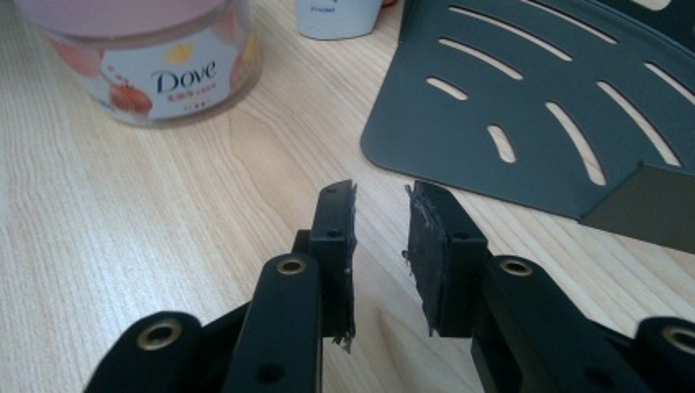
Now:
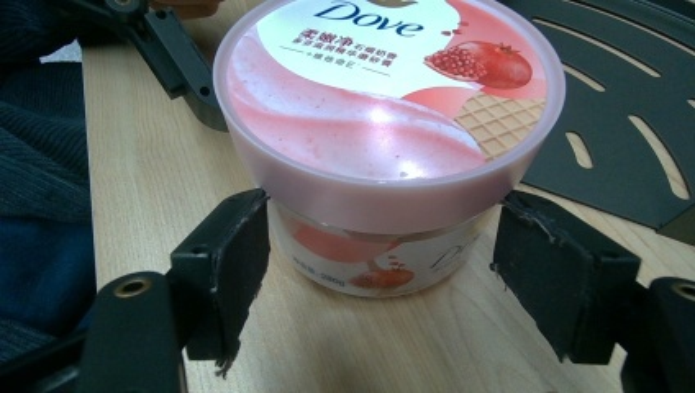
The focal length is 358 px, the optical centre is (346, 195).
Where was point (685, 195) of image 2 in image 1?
[602, 180]
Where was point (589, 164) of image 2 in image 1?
[512, 158]
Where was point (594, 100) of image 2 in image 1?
[513, 90]
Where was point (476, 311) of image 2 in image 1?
[408, 336]
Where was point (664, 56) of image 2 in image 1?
[573, 39]
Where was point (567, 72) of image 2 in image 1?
[486, 62]
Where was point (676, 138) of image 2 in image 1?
[590, 122]
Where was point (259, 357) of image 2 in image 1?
out of view
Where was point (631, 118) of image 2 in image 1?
[549, 105]
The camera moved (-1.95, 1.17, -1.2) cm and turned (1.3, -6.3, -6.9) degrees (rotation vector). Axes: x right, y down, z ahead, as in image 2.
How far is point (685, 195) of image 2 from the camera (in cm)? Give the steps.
Match in image 1: (602, 180)
Lens distortion: small
With the camera's turn undone = (602, 180) rotated by (-1.3, 6.3, 6.9) degrees = (666, 223)
Parallax in y = 223 - 195 = 28 px
Pixels from centre = 223 - 195 = 28 px
Depth = (focal length * move down - pixels from centre * move ahead) / parallax = (358 * 1.17 - 28 * (-1.2)) / 28 = (418.86 - (-33.6)) / 28 = 452.46 / 28 = 16.2 cm
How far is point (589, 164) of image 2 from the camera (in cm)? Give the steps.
Match in image 1: (512, 158)
Lens distortion: small
With the camera's turn undone = (512, 158) rotated by (-1.3, 6.3, 6.9) degrees = (565, 188)
Parallax in x = 565 - 589 = -24 px
Pixels from centre = 565 - 346 = 219 px
Depth = (focal length * move right - pixels from centre * move ahead) / parallax = (358 * (-1.95) - 219 * (-1.2)) / (-24) = (-698.1 - (-262.8)) / (-24) = -435.3 / (-24) = 18.1 cm
